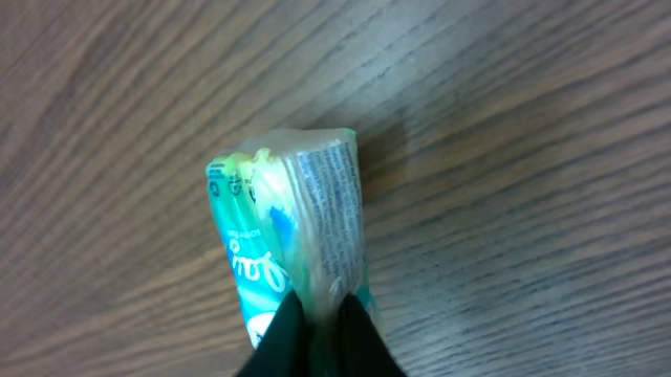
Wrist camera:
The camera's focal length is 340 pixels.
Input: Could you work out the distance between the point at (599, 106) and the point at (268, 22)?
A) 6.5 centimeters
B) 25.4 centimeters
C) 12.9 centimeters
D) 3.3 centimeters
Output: C)
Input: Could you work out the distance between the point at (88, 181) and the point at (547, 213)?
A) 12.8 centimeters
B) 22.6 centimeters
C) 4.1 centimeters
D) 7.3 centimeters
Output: B)
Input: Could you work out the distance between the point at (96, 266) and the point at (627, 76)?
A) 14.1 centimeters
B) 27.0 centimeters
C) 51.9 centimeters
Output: B)
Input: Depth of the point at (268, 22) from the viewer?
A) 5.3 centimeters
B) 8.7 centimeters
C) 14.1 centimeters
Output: C)
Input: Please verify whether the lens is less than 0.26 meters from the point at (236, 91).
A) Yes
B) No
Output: A)
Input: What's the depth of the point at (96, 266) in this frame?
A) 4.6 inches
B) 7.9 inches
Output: B)
